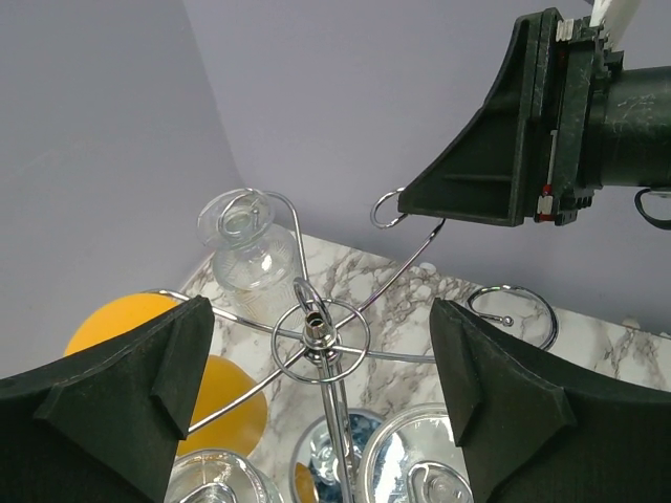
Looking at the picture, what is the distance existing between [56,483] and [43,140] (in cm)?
48.7

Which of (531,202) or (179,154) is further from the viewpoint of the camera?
(179,154)

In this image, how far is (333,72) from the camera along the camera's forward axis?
52.6 cm

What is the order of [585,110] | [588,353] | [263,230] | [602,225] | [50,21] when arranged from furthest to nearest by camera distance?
[588,353], [602,225], [50,21], [263,230], [585,110]

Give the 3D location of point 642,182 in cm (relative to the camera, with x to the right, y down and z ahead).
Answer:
(14.6, -3.5, 19.5)

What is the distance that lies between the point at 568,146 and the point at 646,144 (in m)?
0.031

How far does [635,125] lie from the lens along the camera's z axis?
18.1 centimetres

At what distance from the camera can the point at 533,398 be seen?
0.240 ft

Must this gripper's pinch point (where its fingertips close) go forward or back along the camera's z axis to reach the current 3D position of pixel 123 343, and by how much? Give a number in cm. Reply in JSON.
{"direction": "back", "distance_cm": 5.1}

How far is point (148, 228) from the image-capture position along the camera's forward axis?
60.2 cm

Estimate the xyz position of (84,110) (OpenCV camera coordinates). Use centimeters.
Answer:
(-29.4, -16.9, 47.0)

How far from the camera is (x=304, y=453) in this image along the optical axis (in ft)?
1.590

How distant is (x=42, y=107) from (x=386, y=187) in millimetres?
437

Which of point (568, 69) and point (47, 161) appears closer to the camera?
point (568, 69)

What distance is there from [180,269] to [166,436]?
24.36 inches

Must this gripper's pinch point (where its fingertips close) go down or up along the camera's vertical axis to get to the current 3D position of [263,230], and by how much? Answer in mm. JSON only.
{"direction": "up", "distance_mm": 37}

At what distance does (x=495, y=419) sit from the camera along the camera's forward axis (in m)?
0.090

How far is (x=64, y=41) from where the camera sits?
432 millimetres

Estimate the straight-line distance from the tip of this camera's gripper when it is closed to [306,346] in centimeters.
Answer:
9.0

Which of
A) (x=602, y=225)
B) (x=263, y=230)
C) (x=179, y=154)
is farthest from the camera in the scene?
(x=179, y=154)

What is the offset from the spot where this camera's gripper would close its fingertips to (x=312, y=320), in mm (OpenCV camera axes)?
(-8, 16, 79)

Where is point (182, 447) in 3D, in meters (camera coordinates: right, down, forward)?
(-0.107, 0.131, 0.280)

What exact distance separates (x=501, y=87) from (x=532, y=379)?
177mm

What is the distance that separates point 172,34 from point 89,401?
1.969ft

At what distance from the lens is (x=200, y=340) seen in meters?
0.136

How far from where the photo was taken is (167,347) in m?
0.110
